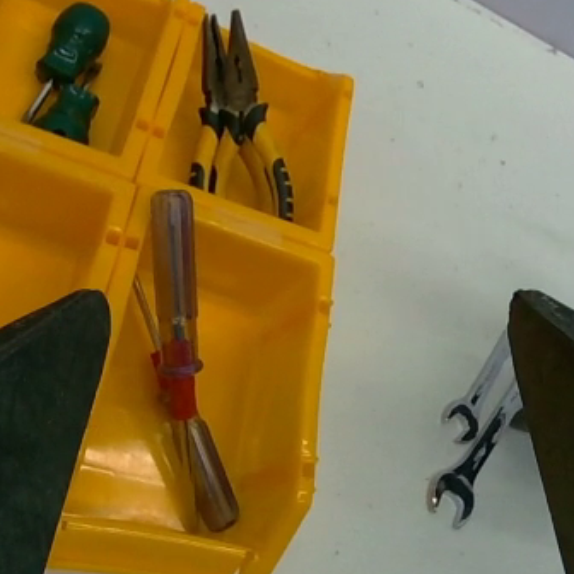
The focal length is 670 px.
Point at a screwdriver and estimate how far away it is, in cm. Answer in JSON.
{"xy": [169, 207], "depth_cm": 33.0}
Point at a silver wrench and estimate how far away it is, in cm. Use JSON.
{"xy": [467, 407], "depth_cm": 48.6}
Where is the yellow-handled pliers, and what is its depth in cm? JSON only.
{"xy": [231, 117], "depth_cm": 43.2}
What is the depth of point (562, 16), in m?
0.73
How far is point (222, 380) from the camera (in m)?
0.40
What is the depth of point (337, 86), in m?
0.46
